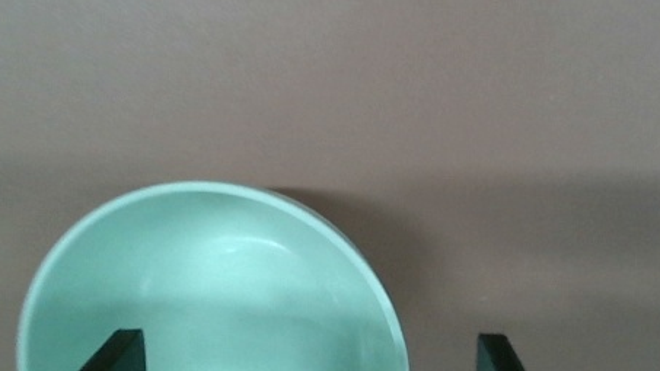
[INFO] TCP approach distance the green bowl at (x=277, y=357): 0.073 metres.
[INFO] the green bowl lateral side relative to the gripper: Left.
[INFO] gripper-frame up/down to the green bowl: 0.042 metres down.
